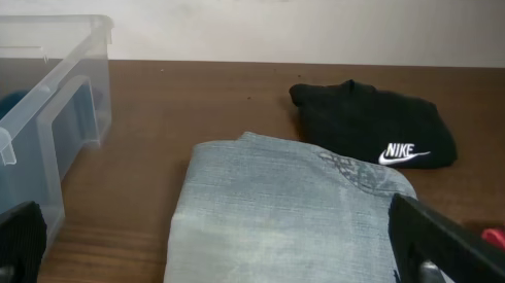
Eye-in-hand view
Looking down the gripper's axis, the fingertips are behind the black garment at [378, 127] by 265 millimetres.
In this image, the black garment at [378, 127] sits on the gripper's right.
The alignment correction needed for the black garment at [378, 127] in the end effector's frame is 201 millimetres right and 120 millimetres down.
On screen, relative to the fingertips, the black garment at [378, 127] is higher.
